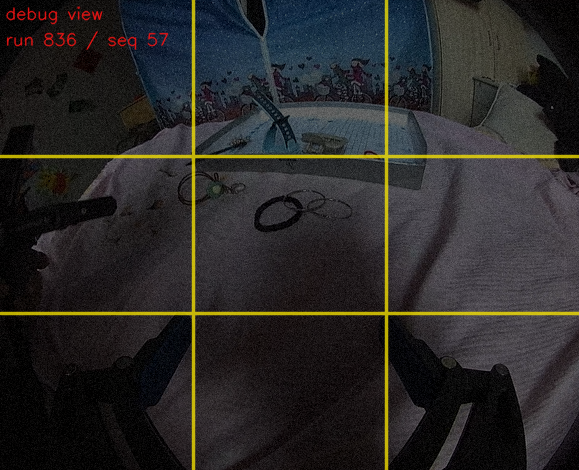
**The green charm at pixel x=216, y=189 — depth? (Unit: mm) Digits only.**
273

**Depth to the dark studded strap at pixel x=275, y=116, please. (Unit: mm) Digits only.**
237

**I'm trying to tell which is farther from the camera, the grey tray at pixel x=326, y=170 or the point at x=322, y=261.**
grey tray at pixel x=326, y=170

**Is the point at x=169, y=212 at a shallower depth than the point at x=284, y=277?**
No.

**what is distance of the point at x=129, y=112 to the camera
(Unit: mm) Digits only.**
1086

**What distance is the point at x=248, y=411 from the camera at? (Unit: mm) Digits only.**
104

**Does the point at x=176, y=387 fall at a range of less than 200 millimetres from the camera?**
Yes.

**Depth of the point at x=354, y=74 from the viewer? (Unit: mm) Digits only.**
699

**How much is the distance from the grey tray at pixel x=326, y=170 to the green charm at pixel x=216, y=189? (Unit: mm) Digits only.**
142

